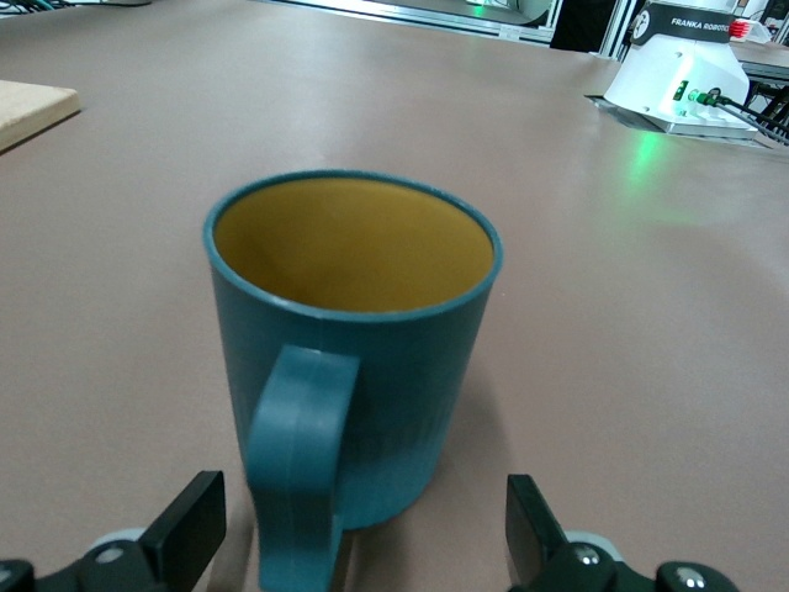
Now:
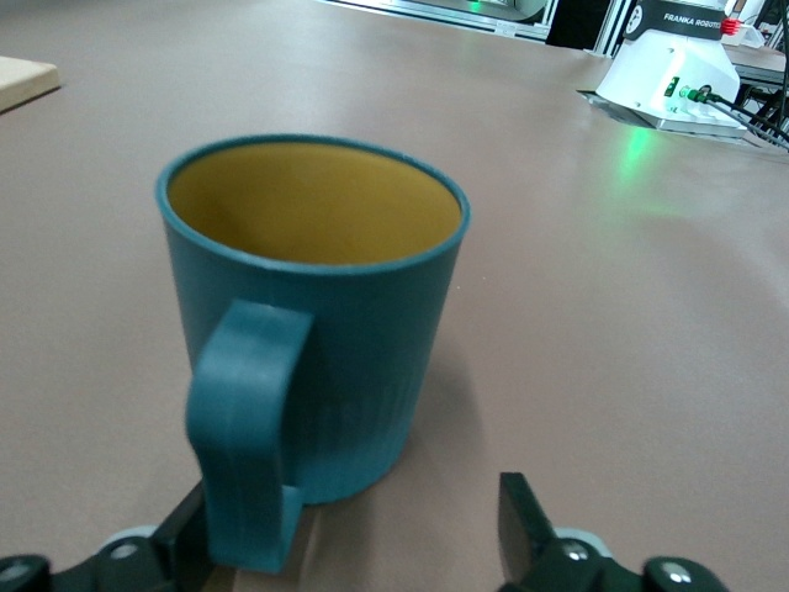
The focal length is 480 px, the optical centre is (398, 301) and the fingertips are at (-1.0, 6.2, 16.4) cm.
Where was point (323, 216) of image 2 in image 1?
[353, 247]
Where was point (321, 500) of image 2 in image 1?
[359, 525]
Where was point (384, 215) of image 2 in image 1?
[413, 246]
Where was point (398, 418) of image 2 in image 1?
[432, 446]
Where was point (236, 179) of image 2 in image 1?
[271, 216]
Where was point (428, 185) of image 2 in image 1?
[459, 219]
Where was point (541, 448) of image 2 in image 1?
[562, 461]
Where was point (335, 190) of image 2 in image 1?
[365, 223]
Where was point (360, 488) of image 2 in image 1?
[395, 512]
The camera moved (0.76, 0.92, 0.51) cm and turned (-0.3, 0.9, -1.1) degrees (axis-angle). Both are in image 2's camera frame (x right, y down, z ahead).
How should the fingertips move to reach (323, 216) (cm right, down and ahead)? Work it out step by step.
In image 1: (353, 247)
Lens distortion: small
With the camera's turn undone = (353, 247) rotated by (0.3, -0.9, 1.1) degrees = (346, 243)
Disparity in y = 243 - 216 = 27 px
Pixels from centre = 243 - 301 = -58 px
Depth = (focal length · move down - pixels from centre · move ahead) / disparity = (480 · 0.92 - (-58) · 0.51) / 27 = (441.6 - (-29.58)) / 27 = 471.18 / 27 = 17.5 cm
Right of the camera = (x - centre x) · depth / focal length = (323 - 398) · 17.5 / 480 = -2.7 cm
Down from the camera = (y - centre y) · depth / focal length = (216 - 301) · 17.5 / 480 = -3.1 cm
From the fingertips = (right, down, depth) - fingertips = (-2.7, -3.1, 17.5) - (-1.0, 6.2, 16.4) = (-1.7, -9.3, 1.1) cm
Between the fingers? no
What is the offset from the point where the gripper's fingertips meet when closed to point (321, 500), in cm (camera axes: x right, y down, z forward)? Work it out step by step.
In image 1: (359, 525)
Lens distortion: small
With the camera's turn undone = (359, 525) rotated by (0.3, -0.9, 1.1) degrees = (347, 521)
Disparity in x = 347 - 321 = 26 px
Pixels from centre = 347 - 398 = -51 px
Depth = (focal length · move right - pixels from centre · move ahead) / disparity = (480 · 0.76 - (-51) · 0.51) / 26 = (364.8 - (-26.01)) / 26 = 390.81 / 26 = 15.0 cm
Right of the camera = (x - centre x) · depth / focal length = (321 - 398) · 15.0 / 480 = -2.4 cm
Down from the camera = (y - centre y) · depth / focal length = (500 - 301) · 15.0 / 480 = 6.2 cm
From the fingertips = (right, down, depth) - fingertips = (-2.4, 6.2, 15.0) - (-1.0, 6.2, 16.4) = (-1.4, 0.0, -1.4) cm
Between the fingers? yes
